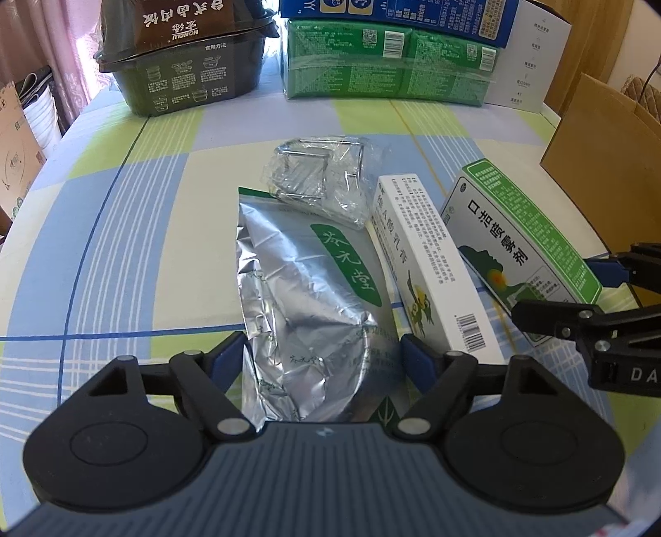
The silver foil pouch at pixel x=306, y=298 lies at roughly 126 millimeters from the camera.
The picture puts the white box at pixel x=430, y=264 at a depth of 146 millimeters.
Comparing how far point x=114, y=189 and the green box at pixel x=521, y=236 are from the camera, the farther is point x=114, y=189.
The camera's distance to point x=387, y=147 comes out to 251 millimeters.
The estimated depth of the checked counter at pixel x=124, y=256 from the camera is 171 millimeters.
distance from the white box at pixel x=430, y=264 to the checked counter at pixel x=124, y=256 is roughly 183 millimeters
From the silver foil pouch at pixel x=306, y=298 to the green box at pixel x=521, y=236 it is 122 millimeters.
